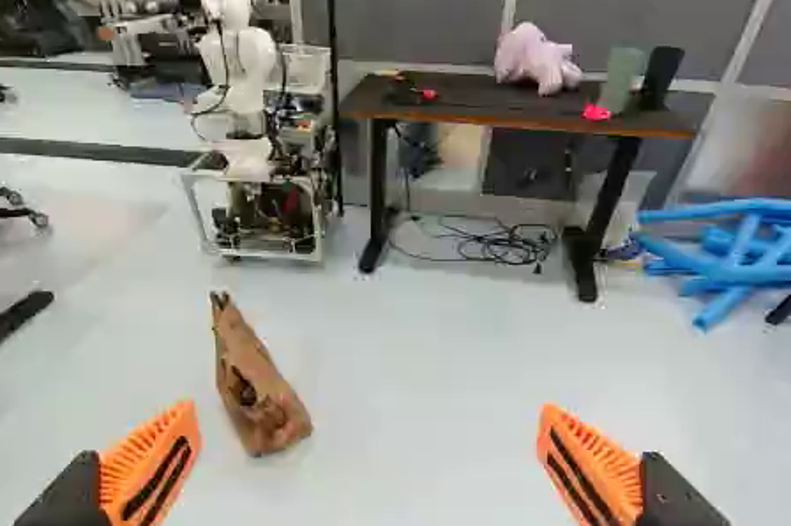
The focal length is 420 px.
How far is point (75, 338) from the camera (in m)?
1.444
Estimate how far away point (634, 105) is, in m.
1.378
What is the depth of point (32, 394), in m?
1.257
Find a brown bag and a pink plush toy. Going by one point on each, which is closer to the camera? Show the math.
Brown bag: pixel (269, 415), depth ≈ 99.0 cm
Pink plush toy: pixel (527, 53), depth ≈ 147.0 cm
Depths: 99.0 < 147.0
Closer: brown bag
